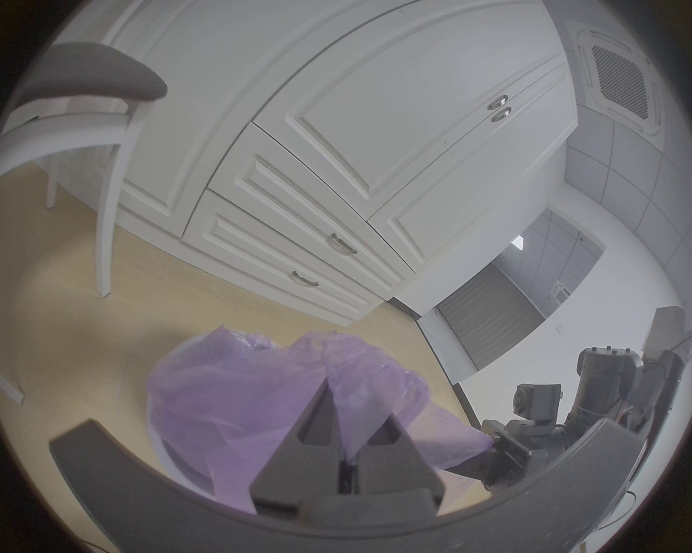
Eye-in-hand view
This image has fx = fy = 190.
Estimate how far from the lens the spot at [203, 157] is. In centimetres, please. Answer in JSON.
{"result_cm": 30.8}
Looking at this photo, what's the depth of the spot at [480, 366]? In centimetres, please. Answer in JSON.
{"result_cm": 459.8}
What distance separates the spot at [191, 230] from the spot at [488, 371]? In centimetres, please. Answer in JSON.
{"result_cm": 241.4}
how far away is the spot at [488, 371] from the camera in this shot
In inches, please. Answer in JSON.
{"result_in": 58.1}
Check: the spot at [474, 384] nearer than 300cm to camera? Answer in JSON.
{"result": true}
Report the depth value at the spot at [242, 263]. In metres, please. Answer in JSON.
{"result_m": 0.530}
